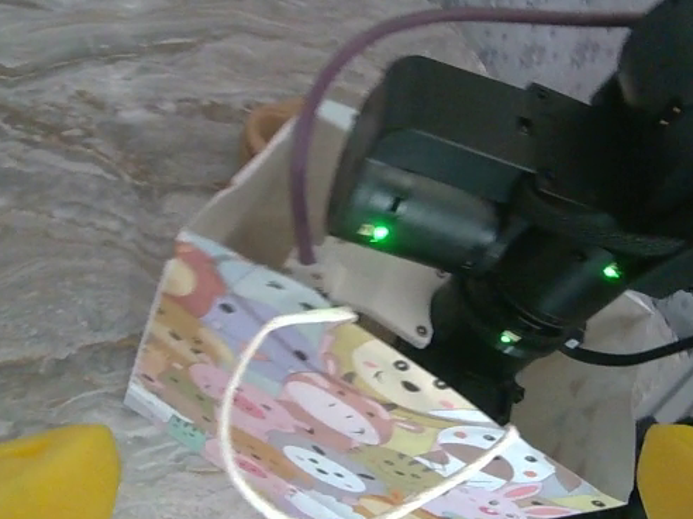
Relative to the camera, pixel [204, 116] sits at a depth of 567 mm.
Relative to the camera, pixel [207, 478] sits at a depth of 416 mm.
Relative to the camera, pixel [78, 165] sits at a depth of 487 mm.
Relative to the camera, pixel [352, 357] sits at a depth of 217 mm.
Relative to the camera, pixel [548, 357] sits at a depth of 313 mm.
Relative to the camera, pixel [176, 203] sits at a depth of 509 mm.
